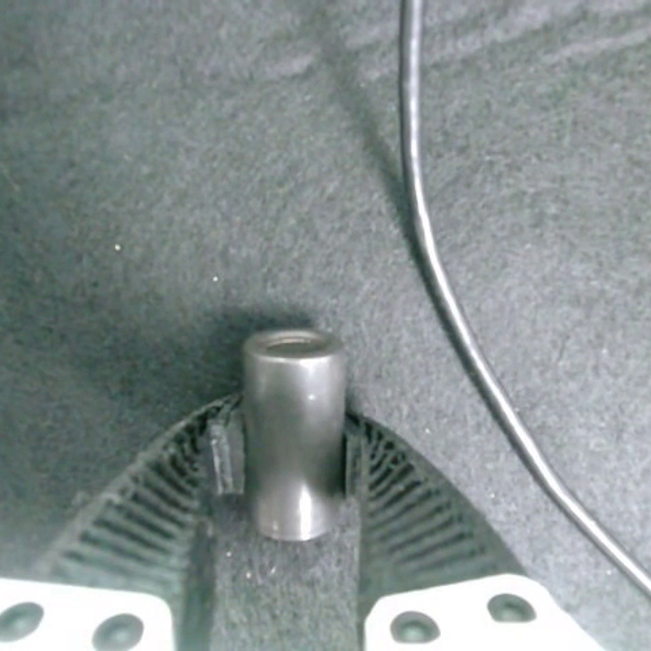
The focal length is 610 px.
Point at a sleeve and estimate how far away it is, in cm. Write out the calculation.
Location: (293, 421)
Edge pixels: (290, 540), (295, 330)
Size in pixels = sqrt((295 - 290)^2 + (540 - 330)^2) = 210 px
Real size ≈ 3.9 cm
Depth = focal length * real size / size in pixels = 610 * 3.9 / 210 = 11.3 cm
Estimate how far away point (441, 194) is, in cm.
12.2
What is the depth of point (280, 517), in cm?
11.4
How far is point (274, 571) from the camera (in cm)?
13.0
